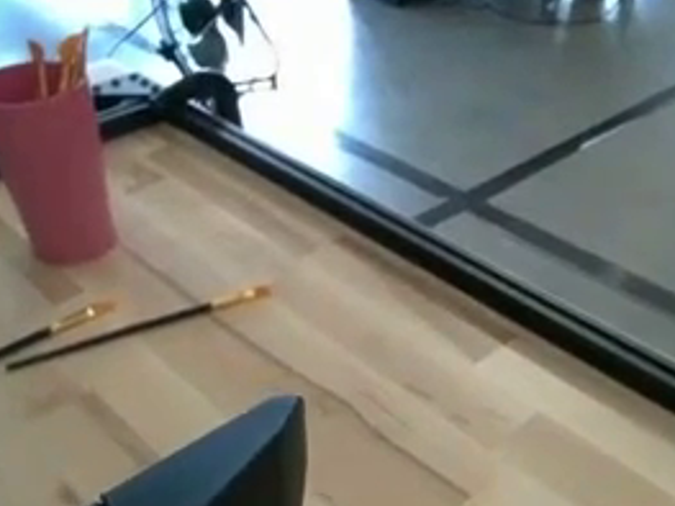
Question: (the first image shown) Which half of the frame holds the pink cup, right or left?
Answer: Left.

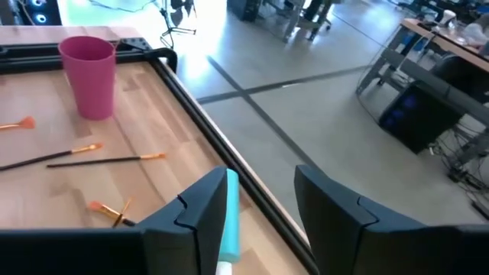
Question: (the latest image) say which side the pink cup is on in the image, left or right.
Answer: Left.

